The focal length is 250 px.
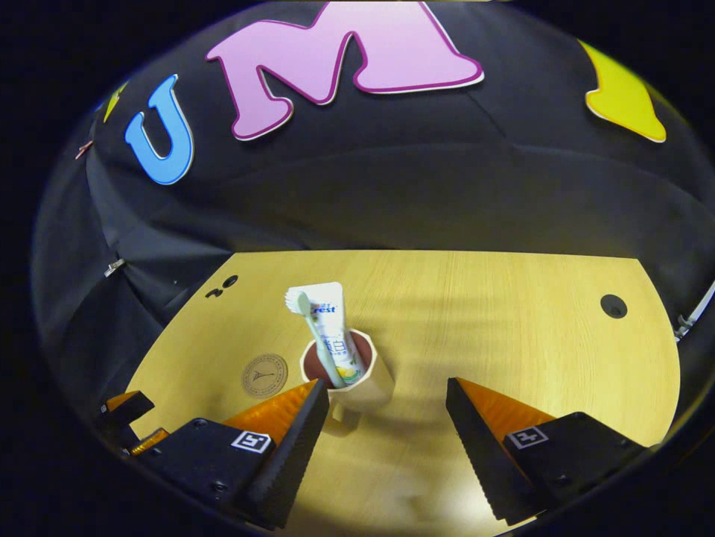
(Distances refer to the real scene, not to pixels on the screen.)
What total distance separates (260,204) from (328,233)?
16.2cm

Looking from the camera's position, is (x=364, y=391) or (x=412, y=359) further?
(x=412, y=359)

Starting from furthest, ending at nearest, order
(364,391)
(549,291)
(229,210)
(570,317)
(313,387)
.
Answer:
1. (229,210)
2. (549,291)
3. (570,317)
4. (364,391)
5. (313,387)

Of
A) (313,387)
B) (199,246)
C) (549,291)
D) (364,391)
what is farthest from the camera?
(199,246)

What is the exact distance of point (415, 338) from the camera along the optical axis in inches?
11.82

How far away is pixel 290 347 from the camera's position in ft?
1.160

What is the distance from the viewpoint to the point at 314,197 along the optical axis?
15.78 inches

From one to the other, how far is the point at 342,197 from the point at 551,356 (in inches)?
15.99

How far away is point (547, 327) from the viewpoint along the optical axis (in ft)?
0.760

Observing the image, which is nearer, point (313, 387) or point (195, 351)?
point (313, 387)

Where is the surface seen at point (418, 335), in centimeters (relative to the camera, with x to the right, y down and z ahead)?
(8.0, 10.2, 30.1)

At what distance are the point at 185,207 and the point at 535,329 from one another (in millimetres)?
817

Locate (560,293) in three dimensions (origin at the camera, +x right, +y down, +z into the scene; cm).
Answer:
(30.0, 4.0, 26.1)

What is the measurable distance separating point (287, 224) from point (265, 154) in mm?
188

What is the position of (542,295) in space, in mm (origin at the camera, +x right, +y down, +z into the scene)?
(269, 44, 272)

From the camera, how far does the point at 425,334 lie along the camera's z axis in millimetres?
299

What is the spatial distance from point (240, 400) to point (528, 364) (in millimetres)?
410

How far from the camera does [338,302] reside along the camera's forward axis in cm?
20.5

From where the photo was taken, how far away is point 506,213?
305 millimetres

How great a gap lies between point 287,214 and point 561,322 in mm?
517

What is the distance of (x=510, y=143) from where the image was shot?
21.6cm

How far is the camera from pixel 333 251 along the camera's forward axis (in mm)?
543

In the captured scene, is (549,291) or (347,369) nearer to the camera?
(347,369)
